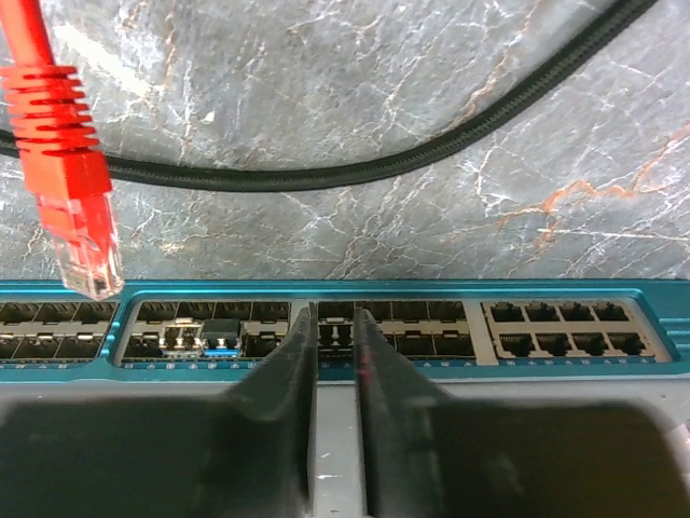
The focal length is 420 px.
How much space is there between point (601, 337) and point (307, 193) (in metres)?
0.122

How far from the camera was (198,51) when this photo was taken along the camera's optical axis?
4.13 inches

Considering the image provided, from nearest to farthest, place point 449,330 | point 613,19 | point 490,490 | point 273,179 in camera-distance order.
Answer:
point 490,490 → point 613,19 → point 273,179 → point 449,330

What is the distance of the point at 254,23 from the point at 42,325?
0.443 ft

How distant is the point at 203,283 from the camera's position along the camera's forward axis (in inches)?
6.60

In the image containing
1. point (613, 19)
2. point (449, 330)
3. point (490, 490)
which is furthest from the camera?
point (449, 330)

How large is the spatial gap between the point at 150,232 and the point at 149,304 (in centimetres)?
3.0

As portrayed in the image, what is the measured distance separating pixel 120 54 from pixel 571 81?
11.8 cm

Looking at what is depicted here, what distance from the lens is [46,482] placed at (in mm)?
30

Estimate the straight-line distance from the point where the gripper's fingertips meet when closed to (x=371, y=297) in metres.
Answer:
0.025

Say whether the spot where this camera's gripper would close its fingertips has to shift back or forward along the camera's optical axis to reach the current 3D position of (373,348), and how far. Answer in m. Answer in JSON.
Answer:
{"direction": "back", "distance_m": 0.044}

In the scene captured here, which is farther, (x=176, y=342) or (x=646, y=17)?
(x=176, y=342)

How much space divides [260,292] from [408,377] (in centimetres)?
9.2

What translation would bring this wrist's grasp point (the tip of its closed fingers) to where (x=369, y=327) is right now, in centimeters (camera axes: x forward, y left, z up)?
(-2.5, -1.0, 0.1)

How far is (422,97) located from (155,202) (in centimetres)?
9.1

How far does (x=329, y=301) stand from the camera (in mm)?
166

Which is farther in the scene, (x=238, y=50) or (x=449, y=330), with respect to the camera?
(x=449, y=330)

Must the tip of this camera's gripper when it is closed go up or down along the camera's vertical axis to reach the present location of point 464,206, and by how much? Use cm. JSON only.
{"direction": "up", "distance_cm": 3.9}

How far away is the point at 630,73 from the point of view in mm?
112

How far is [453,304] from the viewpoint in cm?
16.7

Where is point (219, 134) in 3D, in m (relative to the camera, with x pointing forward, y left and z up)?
(0.122, 0.036, 0.036)

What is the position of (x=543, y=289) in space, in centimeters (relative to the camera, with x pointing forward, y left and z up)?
(17.1, -8.2, -1.2)

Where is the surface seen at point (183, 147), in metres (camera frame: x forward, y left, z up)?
(0.125, 0.047, 0.033)

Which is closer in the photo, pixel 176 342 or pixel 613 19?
pixel 613 19

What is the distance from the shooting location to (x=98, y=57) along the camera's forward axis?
0.345ft

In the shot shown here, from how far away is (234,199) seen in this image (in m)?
0.139

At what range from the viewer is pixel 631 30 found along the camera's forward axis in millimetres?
104
